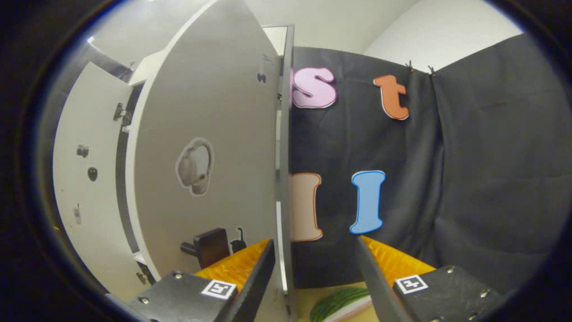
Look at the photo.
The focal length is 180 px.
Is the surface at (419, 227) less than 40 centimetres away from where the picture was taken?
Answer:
no
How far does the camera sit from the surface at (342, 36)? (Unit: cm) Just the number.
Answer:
163.7
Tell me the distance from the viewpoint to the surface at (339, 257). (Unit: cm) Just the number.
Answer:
65.3
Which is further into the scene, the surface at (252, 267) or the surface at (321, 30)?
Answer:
surface at (321, 30)
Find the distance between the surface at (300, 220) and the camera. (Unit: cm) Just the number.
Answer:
65.0
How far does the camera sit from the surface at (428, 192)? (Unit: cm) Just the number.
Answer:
65.5
